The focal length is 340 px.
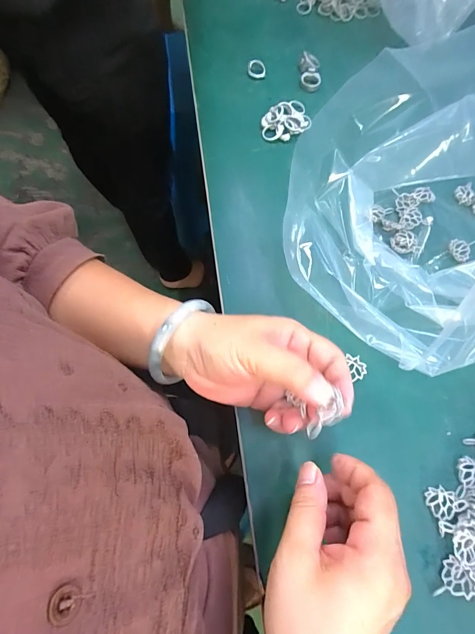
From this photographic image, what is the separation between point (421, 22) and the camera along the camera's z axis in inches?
17.56

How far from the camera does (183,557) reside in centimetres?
18.7

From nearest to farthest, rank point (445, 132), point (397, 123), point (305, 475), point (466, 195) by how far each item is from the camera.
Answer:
point (305, 475)
point (397, 123)
point (445, 132)
point (466, 195)

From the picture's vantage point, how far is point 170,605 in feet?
0.55

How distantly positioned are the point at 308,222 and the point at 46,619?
290 mm

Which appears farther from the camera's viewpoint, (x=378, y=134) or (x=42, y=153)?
(x=42, y=153)

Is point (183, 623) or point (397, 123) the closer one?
point (183, 623)

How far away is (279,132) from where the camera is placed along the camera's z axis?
1.283 feet

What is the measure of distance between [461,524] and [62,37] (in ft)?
2.18

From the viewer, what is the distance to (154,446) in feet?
0.65

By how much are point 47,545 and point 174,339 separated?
124 mm

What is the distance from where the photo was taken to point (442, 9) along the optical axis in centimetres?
43.8

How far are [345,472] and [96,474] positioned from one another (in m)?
0.14

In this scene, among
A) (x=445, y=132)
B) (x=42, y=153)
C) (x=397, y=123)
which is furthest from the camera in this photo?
(x=42, y=153)

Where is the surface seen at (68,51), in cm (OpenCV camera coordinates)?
(-22.2, -35.3, 46.6)

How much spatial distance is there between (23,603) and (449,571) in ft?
0.86

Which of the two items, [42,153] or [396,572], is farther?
[42,153]

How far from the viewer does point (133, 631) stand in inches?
5.93

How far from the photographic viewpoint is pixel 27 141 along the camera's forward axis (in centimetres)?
140.2

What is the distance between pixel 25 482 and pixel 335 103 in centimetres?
29.4

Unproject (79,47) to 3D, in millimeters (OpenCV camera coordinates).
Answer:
(-207, -358, 464)

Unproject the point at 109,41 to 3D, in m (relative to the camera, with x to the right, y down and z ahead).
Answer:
(-0.171, -0.372, 0.469)

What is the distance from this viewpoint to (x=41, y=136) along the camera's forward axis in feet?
4.62
